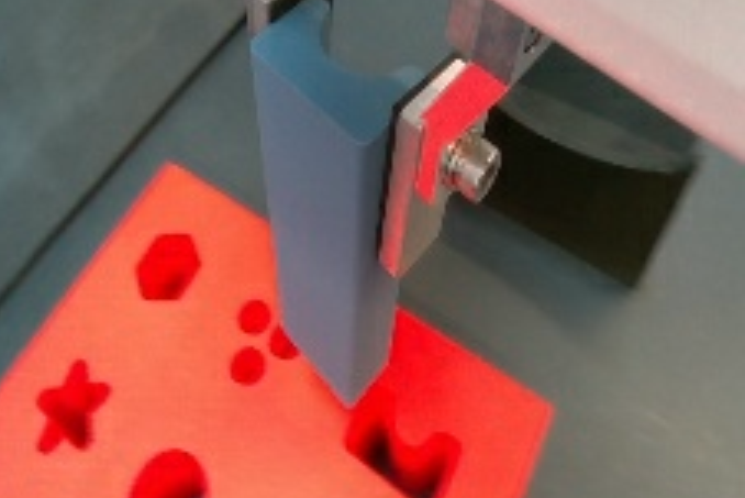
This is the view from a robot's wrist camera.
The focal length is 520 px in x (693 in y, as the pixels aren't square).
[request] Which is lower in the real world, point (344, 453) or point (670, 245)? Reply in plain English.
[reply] Point (670, 245) is lower.
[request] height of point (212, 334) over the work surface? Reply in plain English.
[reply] Its height is 4.9cm.
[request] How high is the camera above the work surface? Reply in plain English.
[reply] The camera is at 26.1cm.
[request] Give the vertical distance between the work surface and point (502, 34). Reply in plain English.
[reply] It's 19.6cm up.
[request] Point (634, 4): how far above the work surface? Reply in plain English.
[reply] Its height is 21.8cm.
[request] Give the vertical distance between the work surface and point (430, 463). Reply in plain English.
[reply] Its height is 3.3cm.
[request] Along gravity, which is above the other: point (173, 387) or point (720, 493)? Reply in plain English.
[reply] Point (173, 387) is higher.
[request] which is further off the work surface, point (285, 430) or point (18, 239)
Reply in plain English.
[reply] It's point (285, 430).
